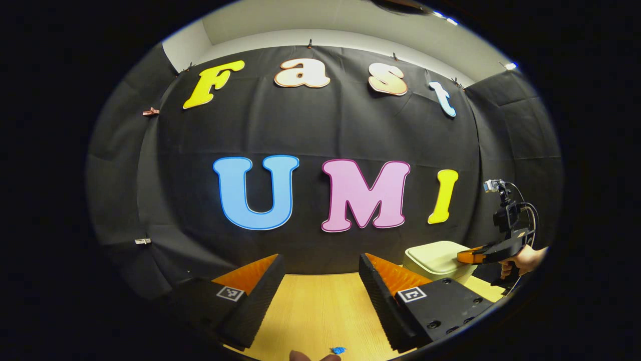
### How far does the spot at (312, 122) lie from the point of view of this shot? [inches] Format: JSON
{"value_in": 22}

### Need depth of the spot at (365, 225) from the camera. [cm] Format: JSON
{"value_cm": 59}

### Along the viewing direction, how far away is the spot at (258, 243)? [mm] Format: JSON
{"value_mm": 583}

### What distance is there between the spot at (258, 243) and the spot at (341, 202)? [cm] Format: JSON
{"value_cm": 39}

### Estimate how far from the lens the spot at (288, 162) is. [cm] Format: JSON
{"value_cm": 54}

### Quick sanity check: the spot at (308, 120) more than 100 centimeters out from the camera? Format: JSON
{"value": false}

